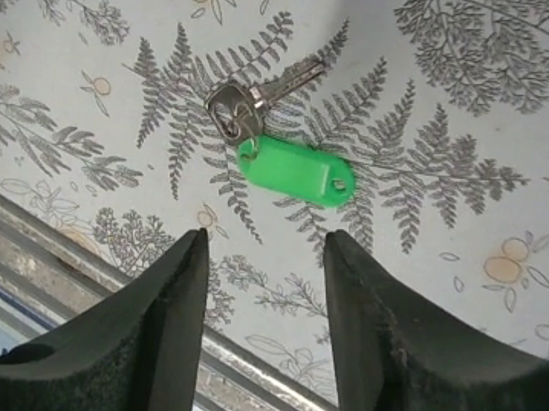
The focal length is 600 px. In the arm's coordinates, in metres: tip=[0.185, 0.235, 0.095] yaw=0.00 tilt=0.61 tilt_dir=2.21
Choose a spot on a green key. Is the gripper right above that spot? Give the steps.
Green key: pixel (303, 173)
Spot straight below the gripper: (360, 132)
Offset right in the image: about -0.021 m
Offset up in the image: about -0.018 m
Image right, in the arm's axes = (cos(yaw), sin(yaw)) = (cos(0.00), sin(0.00)) = (1.000, 0.000)
Image up, in the arm's axes = (-sin(yaw), cos(yaw)) = (0.000, 1.000)
Move = offset right * image right + offset up * image up = -0.021 * (1.000, 0.000) + (-0.018) * (0.000, 1.000) = (-0.021, -0.018) m
Target = tip + move = (0.185, 0.235) + (-0.021, -0.018) = (0.164, 0.217) m
Length of the move = sqrt((-0.021)^2 + (-0.018)^2) = 0.028 m
Lined up (within 0.02 m)? 0.028 >= 0.02, so no
